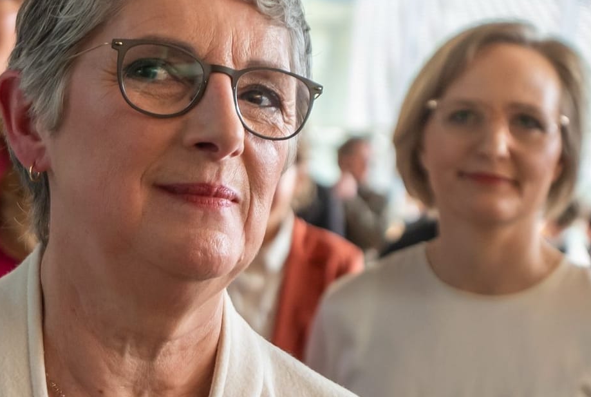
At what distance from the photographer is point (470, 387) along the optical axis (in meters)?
2.07

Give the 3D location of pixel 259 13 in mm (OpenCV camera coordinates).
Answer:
(-42, -218, 1352)

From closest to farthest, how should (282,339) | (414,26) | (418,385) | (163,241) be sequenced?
(163,241) → (418,385) → (282,339) → (414,26)

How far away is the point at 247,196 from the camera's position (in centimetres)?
135

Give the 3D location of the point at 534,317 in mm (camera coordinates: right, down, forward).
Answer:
(453, 225, 2108)

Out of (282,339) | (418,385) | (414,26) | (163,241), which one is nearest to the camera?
(163,241)

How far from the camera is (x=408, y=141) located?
239 centimetres

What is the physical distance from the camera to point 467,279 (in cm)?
220

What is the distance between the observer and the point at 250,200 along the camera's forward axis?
1.36 m

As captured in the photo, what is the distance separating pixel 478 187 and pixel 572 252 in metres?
4.71

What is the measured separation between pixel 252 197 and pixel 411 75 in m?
12.4

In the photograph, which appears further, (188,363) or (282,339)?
(282,339)

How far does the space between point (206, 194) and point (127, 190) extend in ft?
0.29

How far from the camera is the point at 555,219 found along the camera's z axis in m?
2.57

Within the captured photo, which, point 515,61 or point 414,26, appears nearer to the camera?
point 515,61

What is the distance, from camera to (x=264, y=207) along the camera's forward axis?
1387mm

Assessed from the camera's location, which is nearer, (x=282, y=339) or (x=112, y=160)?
(x=112, y=160)

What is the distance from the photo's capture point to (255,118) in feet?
4.43

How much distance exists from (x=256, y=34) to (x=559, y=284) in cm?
105

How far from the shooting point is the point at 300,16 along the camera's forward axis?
144 centimetres

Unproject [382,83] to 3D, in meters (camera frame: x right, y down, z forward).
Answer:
(1.06, -1.40, 13.87)

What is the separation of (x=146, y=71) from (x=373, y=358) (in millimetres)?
1029

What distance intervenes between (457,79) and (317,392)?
955mm
